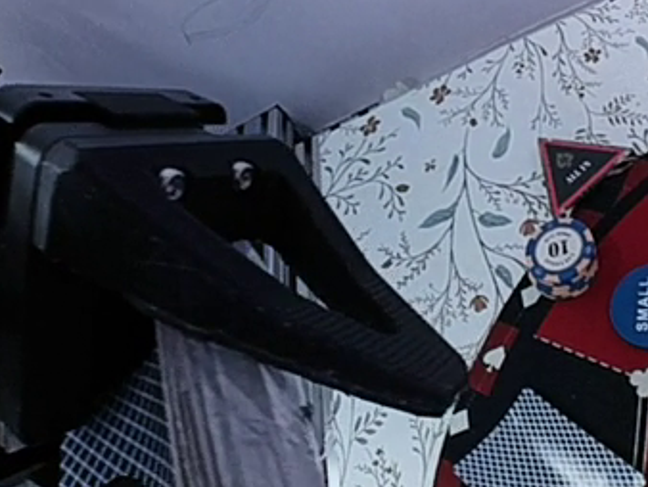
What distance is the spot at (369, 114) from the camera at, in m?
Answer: 0.530
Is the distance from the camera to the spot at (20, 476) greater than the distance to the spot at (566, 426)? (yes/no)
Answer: No.
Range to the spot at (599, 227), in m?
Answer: 0.355
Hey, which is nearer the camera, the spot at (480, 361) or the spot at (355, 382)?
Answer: spot at (355, 382)
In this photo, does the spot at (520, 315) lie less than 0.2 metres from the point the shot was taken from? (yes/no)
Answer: No.
